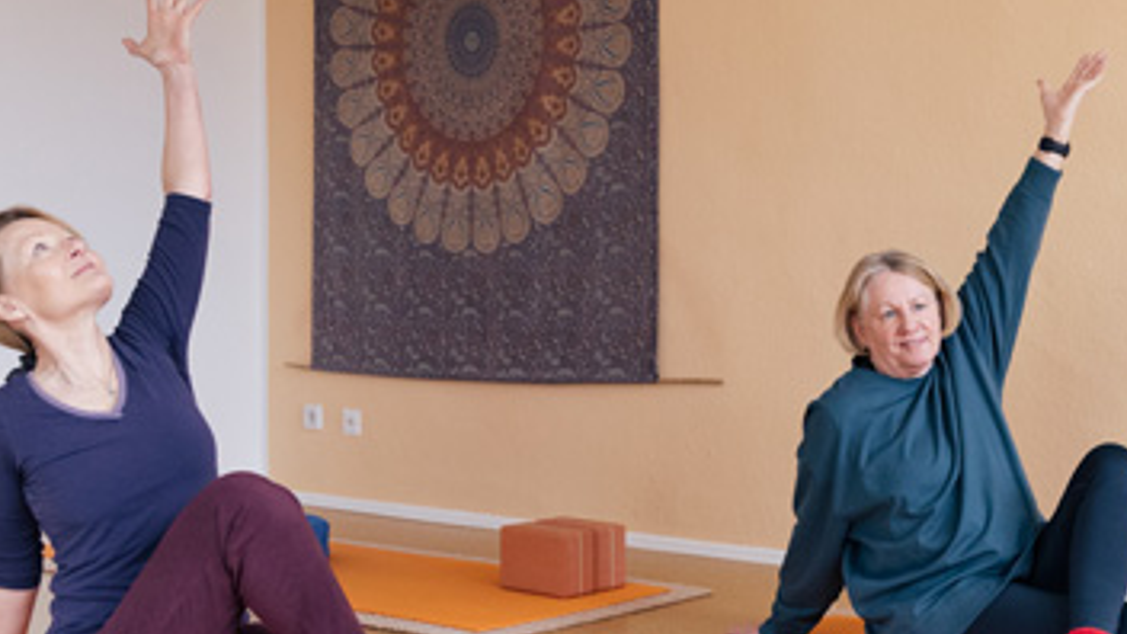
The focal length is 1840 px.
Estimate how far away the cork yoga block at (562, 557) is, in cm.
443.4
